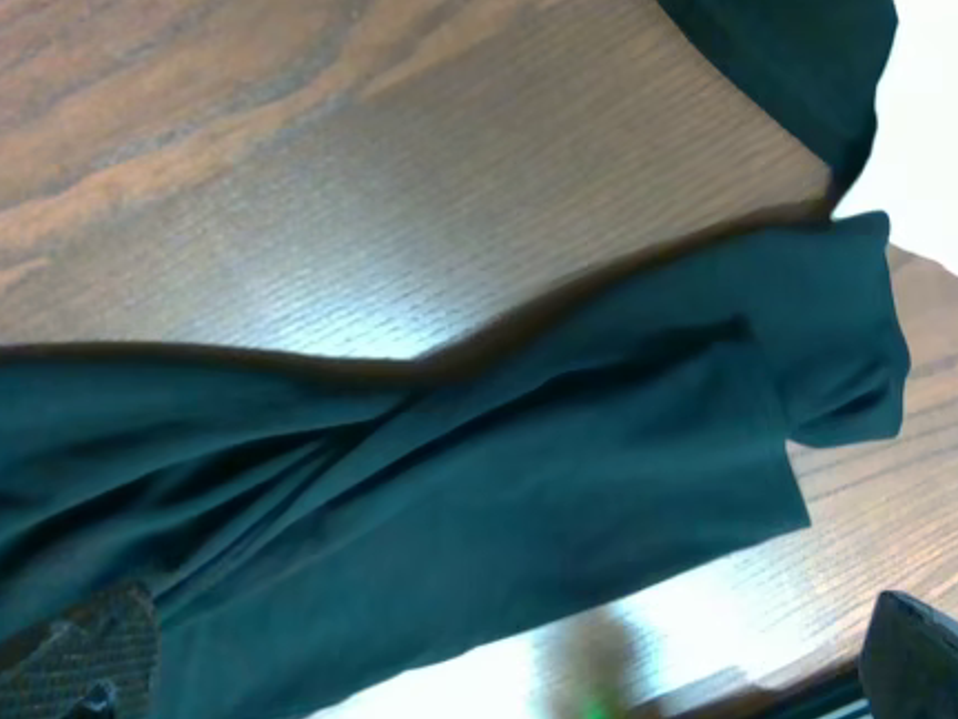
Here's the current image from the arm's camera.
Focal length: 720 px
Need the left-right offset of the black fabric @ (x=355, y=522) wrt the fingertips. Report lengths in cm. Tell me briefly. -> About 7.0 cm to the left.
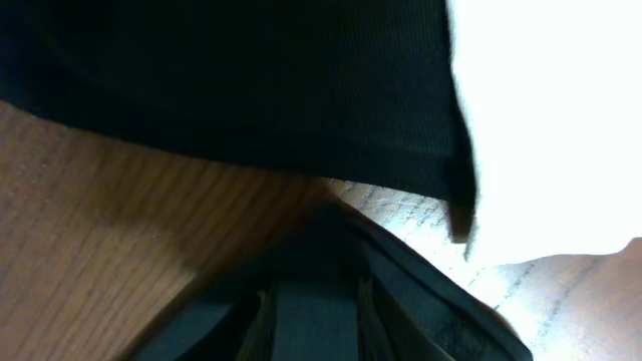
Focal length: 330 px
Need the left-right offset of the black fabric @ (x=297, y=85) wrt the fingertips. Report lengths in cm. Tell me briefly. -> About 0.5 cm to the left.
